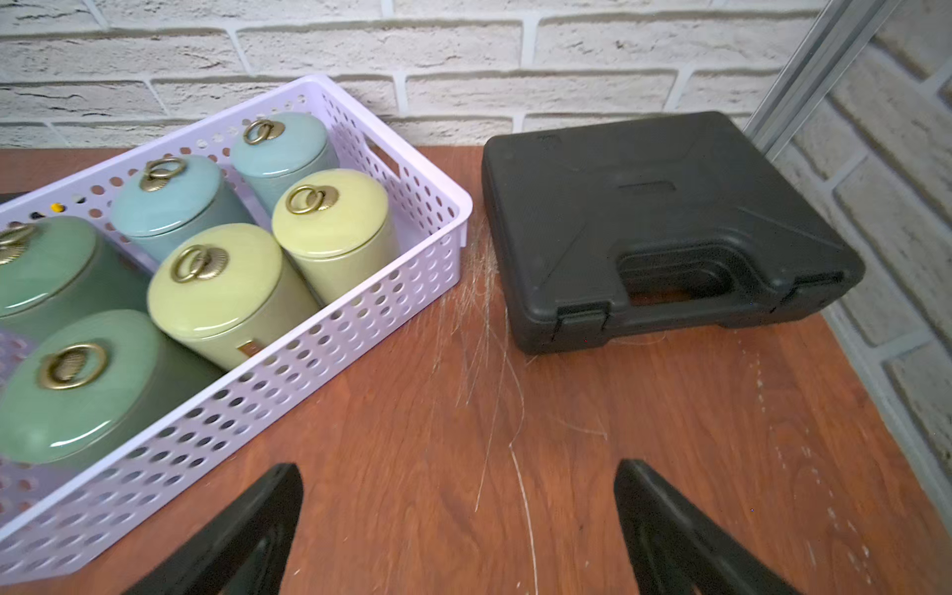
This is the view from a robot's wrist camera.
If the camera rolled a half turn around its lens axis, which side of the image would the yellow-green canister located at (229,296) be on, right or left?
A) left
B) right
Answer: B)
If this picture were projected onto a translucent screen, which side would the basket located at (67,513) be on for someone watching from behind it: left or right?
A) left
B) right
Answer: B)
